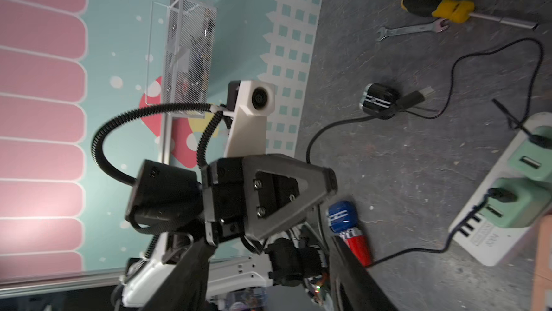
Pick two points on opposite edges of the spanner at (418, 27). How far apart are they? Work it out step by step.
Actual size ~ 12.1 cm
Endpoints: (377, 34), (447, 23)
Size in the image = sqrt((447 - 377)**2 + (34 - 23)**2) = 71 px
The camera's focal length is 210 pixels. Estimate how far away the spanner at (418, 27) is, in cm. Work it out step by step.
Depth = focal length * actual size / size in the image = 210 * 12.1 / 71 = 35.8 cm
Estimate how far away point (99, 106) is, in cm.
60.3
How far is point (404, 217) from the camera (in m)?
0.357
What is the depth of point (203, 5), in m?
0.492
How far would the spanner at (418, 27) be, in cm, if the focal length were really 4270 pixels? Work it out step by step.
Depth = focal length * actual size / size in the image = 4270 * 12.1 / 71 = 727.7 cm
